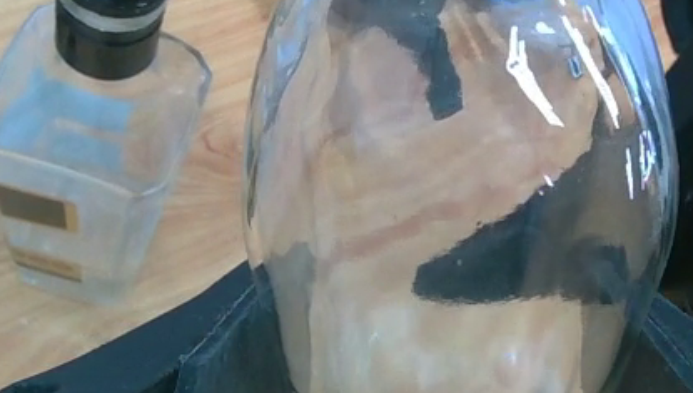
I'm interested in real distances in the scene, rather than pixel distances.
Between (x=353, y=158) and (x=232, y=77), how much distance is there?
436mm

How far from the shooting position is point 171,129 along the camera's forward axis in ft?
0.878

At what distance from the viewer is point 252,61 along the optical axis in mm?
514

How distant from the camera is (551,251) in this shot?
0.268 ft

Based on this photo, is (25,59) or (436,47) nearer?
(436,47)

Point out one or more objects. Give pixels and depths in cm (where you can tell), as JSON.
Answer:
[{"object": "clear bottle", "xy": [463, 131]}, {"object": "square flask", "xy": [89, 149], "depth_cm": 25.6}]

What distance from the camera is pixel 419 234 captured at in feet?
0.268

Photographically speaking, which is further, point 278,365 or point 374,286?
point 278,365

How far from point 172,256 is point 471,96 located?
392 mm

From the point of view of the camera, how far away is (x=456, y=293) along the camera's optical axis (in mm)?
84

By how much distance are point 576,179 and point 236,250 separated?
1.305ft

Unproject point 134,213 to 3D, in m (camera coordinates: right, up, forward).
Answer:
(-0.079, -0.006, 0.287)

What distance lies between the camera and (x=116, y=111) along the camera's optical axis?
0.816 ft

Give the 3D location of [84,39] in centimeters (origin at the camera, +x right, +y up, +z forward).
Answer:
(-7.2, 4.4, 21.2)

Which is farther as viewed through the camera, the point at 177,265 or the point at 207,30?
the point at 207,30

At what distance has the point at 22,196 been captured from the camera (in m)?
0.287

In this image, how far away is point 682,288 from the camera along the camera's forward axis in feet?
0.651

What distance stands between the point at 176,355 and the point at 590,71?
0.195 feet
